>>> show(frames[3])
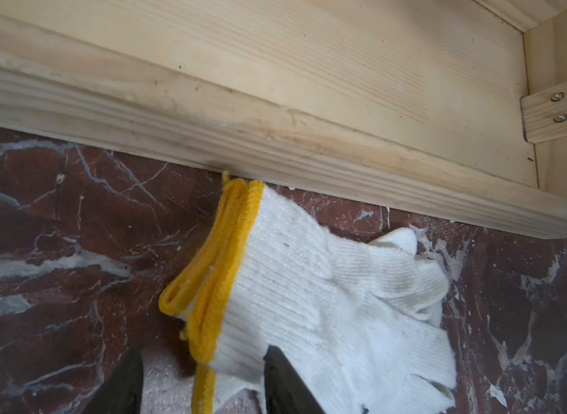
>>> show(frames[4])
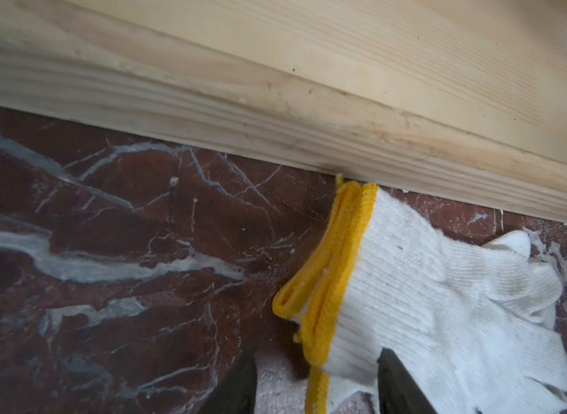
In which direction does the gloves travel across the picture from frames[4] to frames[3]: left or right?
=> Left
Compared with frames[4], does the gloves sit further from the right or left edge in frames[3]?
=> Right
